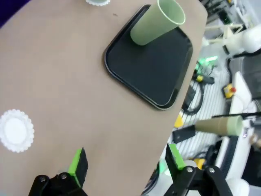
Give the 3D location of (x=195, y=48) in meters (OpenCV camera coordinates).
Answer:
(0.280, -0.217, 0.565)

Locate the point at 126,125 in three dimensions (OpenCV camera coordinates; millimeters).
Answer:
(-9, 68, 386)

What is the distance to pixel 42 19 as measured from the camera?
1.001 feet

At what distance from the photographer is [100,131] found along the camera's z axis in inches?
13.95

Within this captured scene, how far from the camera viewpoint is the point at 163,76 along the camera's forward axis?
459 millimetres

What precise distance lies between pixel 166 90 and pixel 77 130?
29.0cm

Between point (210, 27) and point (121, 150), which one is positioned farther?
point (210, 27)

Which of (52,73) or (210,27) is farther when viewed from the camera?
(210,27)

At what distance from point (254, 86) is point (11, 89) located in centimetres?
367.6

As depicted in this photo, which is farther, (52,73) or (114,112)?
(114,112)

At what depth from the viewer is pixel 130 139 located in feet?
1.27

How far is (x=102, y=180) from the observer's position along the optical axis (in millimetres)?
342

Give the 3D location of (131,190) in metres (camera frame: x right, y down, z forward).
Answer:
(0.006, 0.264, 0.373)

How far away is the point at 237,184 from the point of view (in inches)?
11.54

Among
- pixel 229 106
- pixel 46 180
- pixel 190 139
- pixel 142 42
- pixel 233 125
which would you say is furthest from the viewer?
pixel 229 106

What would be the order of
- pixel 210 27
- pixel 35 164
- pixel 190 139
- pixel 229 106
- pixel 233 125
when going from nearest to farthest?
pixel 35 164, pixel 233 125, pixel 190 139, pixel 229 106, pixel 210 27

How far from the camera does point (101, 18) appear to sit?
0.39m

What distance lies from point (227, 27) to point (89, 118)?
6.401 feet

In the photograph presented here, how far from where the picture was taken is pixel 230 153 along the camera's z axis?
75.4 centimetres

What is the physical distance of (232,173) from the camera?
2.650ft

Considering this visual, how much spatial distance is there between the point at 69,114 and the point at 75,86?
0.07 m

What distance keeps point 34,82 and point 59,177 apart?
0.28 metres

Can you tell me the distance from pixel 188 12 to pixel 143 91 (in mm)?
507
